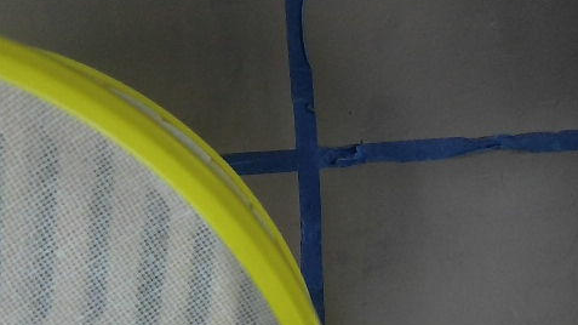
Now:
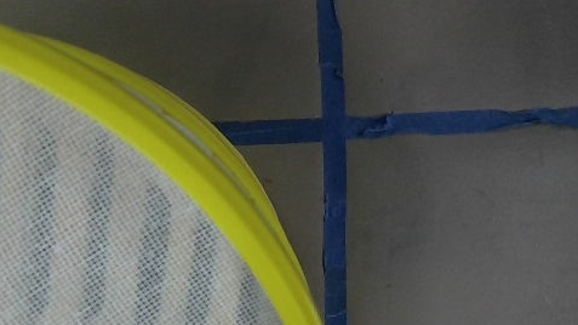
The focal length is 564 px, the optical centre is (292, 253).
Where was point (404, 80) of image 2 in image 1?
[371, 112]
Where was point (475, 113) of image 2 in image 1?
[439, 141]
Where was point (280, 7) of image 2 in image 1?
[254, 49]
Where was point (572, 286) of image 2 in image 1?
[537, 300]
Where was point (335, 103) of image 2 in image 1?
[307, 135]
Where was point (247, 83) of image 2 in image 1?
[225, 118]
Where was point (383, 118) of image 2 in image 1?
[353, 147]
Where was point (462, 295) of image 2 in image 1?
[434, 311]
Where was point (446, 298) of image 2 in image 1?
[419, 315]
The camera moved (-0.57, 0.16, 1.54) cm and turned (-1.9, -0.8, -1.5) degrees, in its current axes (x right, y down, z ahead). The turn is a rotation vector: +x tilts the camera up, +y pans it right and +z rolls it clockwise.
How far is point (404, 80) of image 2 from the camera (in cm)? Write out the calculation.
In image 1: (371, 112)
Lens distortion: small
Without the rotation = (371, 112) rotated by (1.9, 0.8, 1.5) degrees = (384, 94)
Disparity in x = 384 − 404 = -20 px
Pixels from centre = 384 − 292 = 92 px
Depth = (focal length × move right − pixels from centre × move ahead) / disparity = (564 × (-0.57) − 92 × 1.54) / (-20) = (-321.48 − 141.68) / (-20) = -463.16 / (-20) = 23.2 cm
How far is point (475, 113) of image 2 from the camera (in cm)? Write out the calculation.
In image 1: (439, 141)
Lens distortion: small
Without the rotation = (439, 141) rotated by (1.9, 0.8, 1.5) degrees = (452, 125)
Disparity in x = 452 − 475 = -23 px
Pixels from centre = 452 − 292 = 160 px
Depth = (focal length × move right − pixels from centre × move ahead) / disparity = (564 × (-0.57) − 160 × 1.54) / (-23) = (-321.48 − 246.4) / (-23) = -567.88 / (-23) = 24.7 cm
